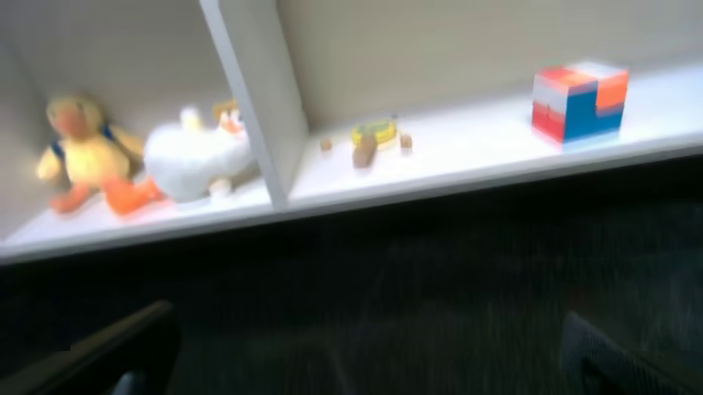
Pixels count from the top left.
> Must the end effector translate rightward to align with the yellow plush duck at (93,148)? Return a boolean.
False
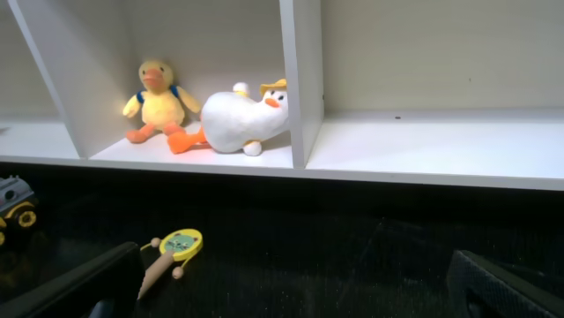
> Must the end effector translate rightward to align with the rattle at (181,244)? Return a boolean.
False
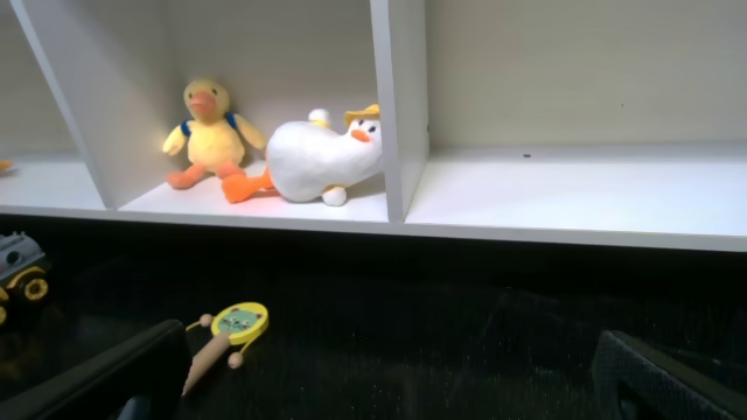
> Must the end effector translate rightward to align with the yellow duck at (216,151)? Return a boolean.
False
